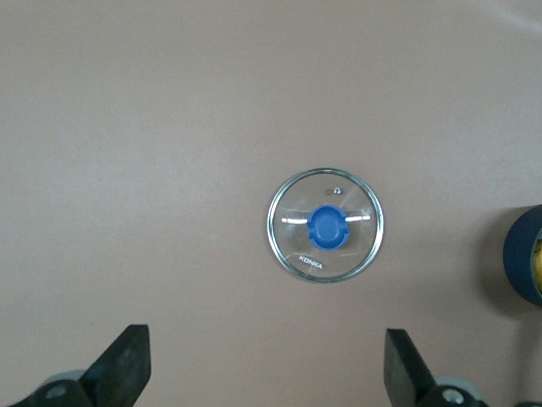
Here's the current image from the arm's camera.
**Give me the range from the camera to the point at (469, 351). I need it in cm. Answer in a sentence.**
From where the picture was taken, the point at (469, 351) is about 59 centimetres away.

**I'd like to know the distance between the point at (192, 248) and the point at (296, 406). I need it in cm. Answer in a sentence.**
The segment joining the point at (192, 248) and the point at (296, 406) has a length of 29 centimetres.

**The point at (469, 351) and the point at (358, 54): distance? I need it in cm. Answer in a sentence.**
As the crow flies, the point at (469, 351) to the point at (358, 54) is 48 centimetres.

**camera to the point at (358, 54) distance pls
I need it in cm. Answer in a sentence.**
Relative to the camera, the point at (358, 54) sits at a depth of 60 centimetres.

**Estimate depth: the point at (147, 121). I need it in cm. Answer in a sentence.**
The scene depth at the point at (147, 121) is 62 centimetres.

